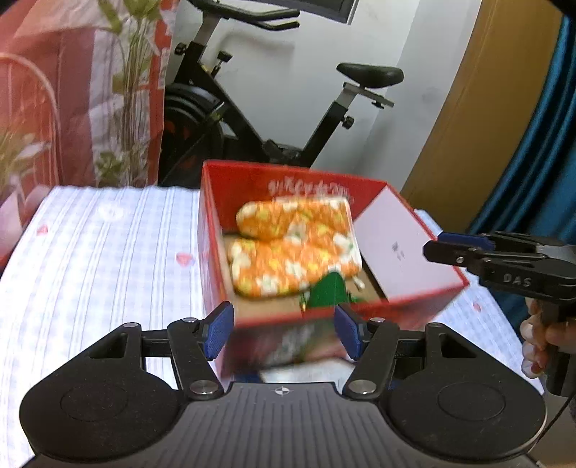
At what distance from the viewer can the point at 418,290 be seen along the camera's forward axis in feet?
1.129

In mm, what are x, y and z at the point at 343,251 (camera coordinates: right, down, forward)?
(93, 11, 408)

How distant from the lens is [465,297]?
1.506ft

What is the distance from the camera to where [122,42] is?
1.412 ft

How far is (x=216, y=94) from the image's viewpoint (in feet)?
2.911

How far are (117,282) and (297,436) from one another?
342 millimetres

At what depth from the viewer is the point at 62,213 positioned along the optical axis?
355mm

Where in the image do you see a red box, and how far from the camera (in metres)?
(215,230), 0.241 metres

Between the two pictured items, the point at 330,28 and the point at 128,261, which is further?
the point at 330,28

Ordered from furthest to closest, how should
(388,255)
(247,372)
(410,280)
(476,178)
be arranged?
(476,178)
(388,255)
(410,280)
(247,372)

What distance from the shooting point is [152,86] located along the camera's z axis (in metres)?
0.674

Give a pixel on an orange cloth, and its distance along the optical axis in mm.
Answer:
[295, 248], 396 mm

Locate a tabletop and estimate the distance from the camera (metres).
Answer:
(100, 252), 0.328 metres

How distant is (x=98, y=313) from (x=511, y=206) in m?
1.129

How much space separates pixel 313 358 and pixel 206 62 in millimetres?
1034

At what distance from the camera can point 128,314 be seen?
27.9 cm

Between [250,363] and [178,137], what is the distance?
999 mm

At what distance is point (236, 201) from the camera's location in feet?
1.229

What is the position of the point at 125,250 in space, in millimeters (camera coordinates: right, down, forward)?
(-231, 8, 346)

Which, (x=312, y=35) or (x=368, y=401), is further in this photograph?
(x=312, y=35)
